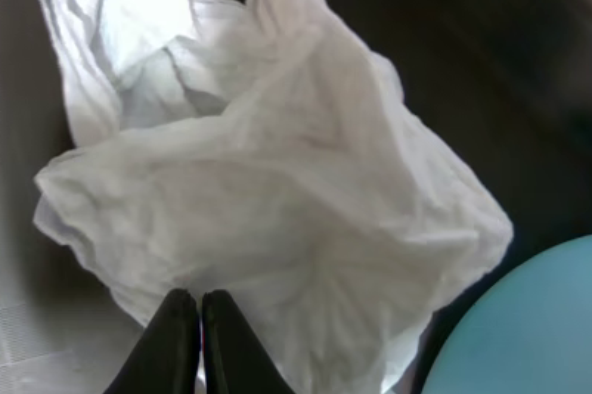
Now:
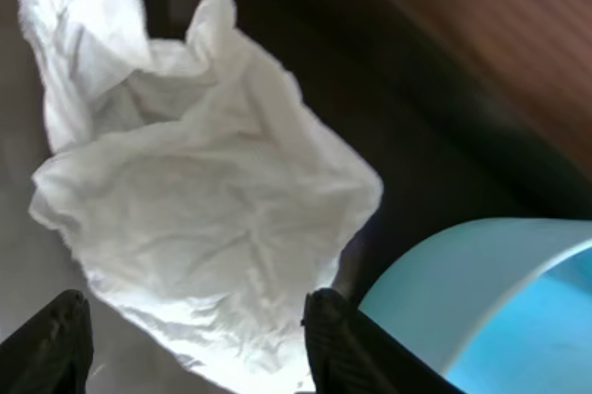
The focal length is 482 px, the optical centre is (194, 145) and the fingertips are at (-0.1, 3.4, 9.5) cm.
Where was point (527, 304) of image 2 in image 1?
out of view
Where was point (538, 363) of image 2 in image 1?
out of view
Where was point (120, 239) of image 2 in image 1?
[144, 264]
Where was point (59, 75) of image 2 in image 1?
[74, 40]
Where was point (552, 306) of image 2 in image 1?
out of view
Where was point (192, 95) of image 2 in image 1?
[251, 73]
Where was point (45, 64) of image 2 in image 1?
[55, 24]
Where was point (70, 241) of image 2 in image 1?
[83, 260]
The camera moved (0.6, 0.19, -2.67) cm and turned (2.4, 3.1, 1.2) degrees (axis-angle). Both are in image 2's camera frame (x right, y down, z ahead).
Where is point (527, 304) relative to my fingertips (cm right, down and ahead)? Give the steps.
In image 1: out of view, so can't triangulate
Depth by eye ≈ 12.2 cm
Right of the camera ≈ 8.6 cm
Down from the camera ≈ 4.1 cm
From the fingertips = (right, down, depth) - fingertips = (8.6, 4.1, 12.2) - (-0.1, 3.4, 9.5) = (8.7, 0.7, 2.7) cm
Between the fingers? no
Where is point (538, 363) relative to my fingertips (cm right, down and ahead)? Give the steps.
In image 1: out of view, so can't triangulate
Depth by eye ≈ 10.9 cm
Right of the camera = (x - centre x) · depth / focal length = (538 - 194) · 10.9 / 482 = 7.8 cm
Down from the camera = (y - centre y) · depth / focal length = (363 - 145) · 10.9 / 482 = 4.9 cm
From the fingertips = (right, down, depth) - fingertips = (7.8, 4.9, 10.9) - (-0.1, 3.4, 9.5) = (7.9, 1.5, 1.4) cm
Between the fingers? no
